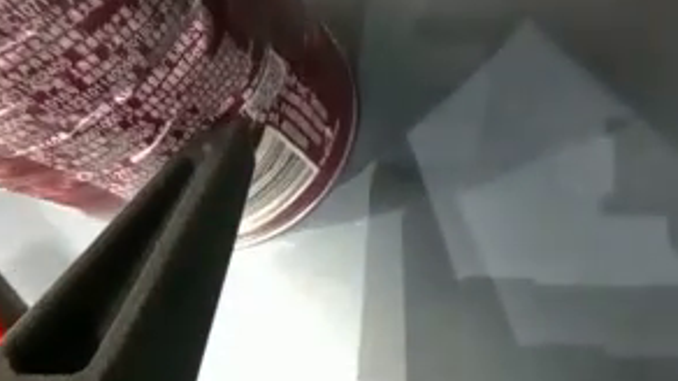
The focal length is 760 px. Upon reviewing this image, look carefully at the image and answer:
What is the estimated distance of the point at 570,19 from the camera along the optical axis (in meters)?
0.201

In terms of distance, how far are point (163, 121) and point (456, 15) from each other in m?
0.120

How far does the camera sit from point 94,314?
0.303 feet

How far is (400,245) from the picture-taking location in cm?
20.1

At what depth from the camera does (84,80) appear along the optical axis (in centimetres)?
9.6

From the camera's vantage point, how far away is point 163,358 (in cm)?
9.5

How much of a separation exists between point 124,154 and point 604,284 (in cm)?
12.3

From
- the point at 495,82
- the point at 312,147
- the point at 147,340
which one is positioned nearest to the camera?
the point at 147,340

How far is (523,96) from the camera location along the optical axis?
7.90 inches

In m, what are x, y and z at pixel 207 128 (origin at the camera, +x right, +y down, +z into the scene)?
(-0.019, -0.010, 0.123)

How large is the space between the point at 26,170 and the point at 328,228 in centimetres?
10.3

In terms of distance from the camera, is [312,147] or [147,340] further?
[312,147]

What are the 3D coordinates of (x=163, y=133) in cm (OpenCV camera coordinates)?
(-2.4, -0.8, 11.4)

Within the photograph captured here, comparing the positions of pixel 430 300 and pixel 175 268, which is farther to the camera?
pixel 430 300

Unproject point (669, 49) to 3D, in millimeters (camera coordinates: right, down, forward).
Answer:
(89, -38, 192)

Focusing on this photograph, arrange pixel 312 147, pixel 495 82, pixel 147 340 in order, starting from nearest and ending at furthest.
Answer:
pixel 147 340
pixel 312 147
pixel 495 82

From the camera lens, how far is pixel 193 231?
4.08 inches

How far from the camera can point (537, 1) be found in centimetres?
20.5

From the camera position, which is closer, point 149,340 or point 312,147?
point 149,340

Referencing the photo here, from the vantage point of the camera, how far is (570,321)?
18.6cm

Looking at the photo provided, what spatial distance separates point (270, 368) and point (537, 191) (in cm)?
8.2

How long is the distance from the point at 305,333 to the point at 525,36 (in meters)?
0.099

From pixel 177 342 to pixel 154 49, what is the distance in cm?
3.6
